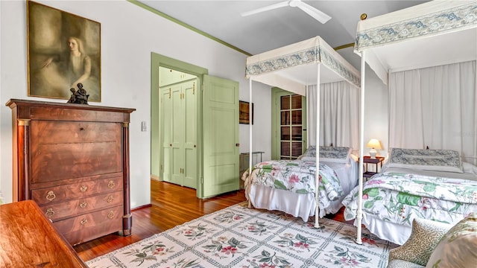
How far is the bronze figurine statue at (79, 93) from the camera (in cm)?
226.0
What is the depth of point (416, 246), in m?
1.200
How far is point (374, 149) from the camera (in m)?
3.971
